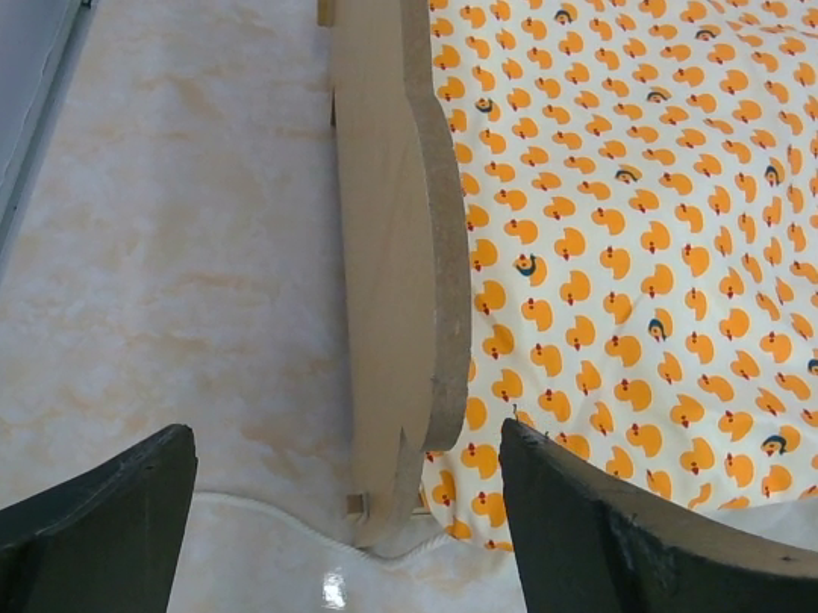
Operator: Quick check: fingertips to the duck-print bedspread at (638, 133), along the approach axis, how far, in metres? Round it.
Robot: 0.23 m.
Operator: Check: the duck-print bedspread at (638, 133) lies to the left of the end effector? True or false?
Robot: False.
